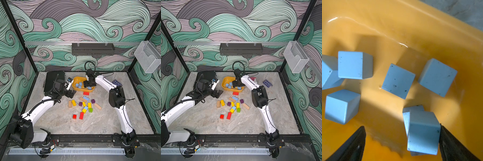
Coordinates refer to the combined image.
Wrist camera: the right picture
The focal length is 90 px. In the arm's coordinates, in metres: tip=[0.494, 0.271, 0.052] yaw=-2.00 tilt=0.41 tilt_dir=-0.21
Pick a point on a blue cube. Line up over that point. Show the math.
Blue cube: at (423, 132)
Going straight down, the gripper lands at: (401, 119)
Gap right in the image ≈ 0.022 m
Gap up in the image ≈ 0.006 m, ignoring height (the point only appears below the landing spot because of the viewpoint)
Image right, in the arm's axes = (cos(yaw), sin(yaw)) = (cos(-2.00), sin(-2.00)) = (-0.416, -0.909)
Image up, in the arm's axes = (-sin(yaw), cos(yaw)) = (0.909, -0.416)
Move = gap right × image right + gap up × image up = 0.022 × (-0.416, -0.909) + 0.006 × (0.909, -0.416) = (-0.004, -0.022) m
New position = tip + move = (0.494, 0.271) + (-0.004, -0.022) = (0.490, 0.249) m
Distance to move = √((-0.004)² + (-0.022)²) = 0.022 m
Lined up before moving (within 0.02 m)? 0.022 ≥ 0.02, so no
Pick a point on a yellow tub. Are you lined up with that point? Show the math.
Yellow tub: at (477, 41)
Going straight down, the gripper lands at: (401, 119)
Gap right in the image ≈ 0.059 m
Gap up in the image ≈ 0.079 m
Image right, in the arm's axes = (cos(yaw), sin(yaw)) = (cos(-2.00), sin(-2.00)) = (-0.416, -0.909)
Image up, in the arm's axes = (-sin(yaw), cos(yaw)) = (0.909, -0.416)
Move = gap right × image right + gap up × image up = 0.059 × (-0.416, -0.909) + 0.079 × (0.909, -0.416) = (0.047, -0.086) m
New position = tip + move = (0.494, 0.271) + (0.047, -0.086) = (0.541, 0.185) m
Distance to move = √(0.047² + (-0.086)²) = 0.098 m
Lined up (within 0.02 m)? 0.098 ≥ 0.02, so no
